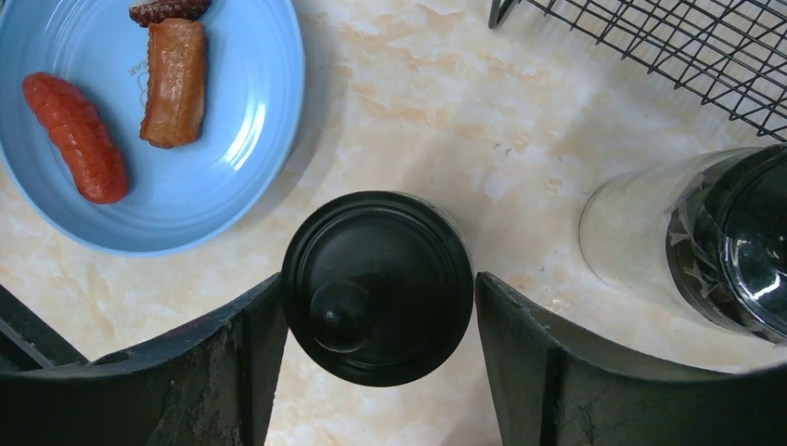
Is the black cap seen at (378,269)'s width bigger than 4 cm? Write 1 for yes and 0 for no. 1
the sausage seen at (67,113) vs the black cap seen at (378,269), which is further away sausage
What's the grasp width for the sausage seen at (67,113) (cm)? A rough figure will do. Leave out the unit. 3
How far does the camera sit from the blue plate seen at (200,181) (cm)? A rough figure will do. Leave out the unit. 24
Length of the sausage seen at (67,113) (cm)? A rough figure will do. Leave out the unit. 9
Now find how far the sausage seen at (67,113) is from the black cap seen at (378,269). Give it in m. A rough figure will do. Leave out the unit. 0.23
